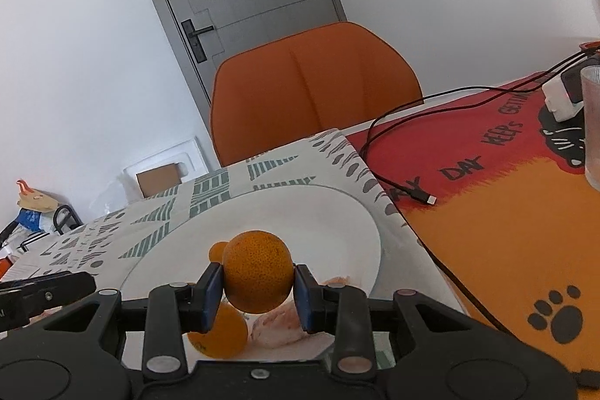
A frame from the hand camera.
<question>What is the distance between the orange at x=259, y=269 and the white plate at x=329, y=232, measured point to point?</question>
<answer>around 13.2 centimeters</answer>
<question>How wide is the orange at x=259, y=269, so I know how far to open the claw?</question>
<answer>around 2.7 centimeters</answer>
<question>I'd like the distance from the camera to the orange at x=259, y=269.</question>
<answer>around 12.1 centimeters</answer>
